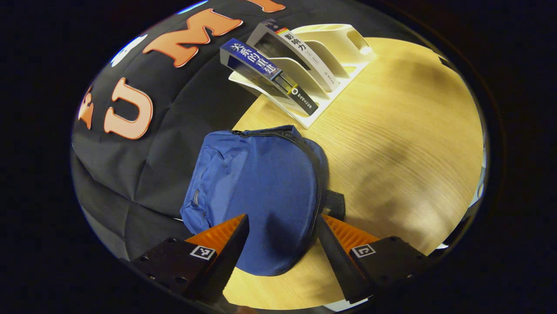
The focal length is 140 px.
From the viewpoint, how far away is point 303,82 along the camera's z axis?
24.9 cm

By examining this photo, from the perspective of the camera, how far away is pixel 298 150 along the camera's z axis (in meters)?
0.198

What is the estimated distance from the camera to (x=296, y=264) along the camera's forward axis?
15.8cm

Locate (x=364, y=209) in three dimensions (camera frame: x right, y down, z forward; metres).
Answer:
(0.114, 0.073, 0.145)

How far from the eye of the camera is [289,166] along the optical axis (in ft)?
0.648

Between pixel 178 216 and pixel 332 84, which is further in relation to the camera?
pixel 178 216

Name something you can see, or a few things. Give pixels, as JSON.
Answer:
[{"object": "blue schoolbag", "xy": [261, 192]}]

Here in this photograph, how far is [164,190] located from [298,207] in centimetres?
79.0

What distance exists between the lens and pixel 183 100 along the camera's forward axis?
0.436m

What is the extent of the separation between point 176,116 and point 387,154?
706mm

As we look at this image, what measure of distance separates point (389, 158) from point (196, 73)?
667mm

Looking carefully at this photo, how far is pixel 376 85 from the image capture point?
0.183 m

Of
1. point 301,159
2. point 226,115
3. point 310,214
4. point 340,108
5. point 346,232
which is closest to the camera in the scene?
point 346,232

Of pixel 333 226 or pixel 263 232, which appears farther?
pixel 263 232

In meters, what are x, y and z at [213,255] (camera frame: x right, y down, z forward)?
(-0.041, 0.069, 0.061)

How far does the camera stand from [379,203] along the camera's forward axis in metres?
0.135

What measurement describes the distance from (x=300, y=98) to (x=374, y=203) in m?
0.245

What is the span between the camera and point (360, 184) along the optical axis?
164 millimetres
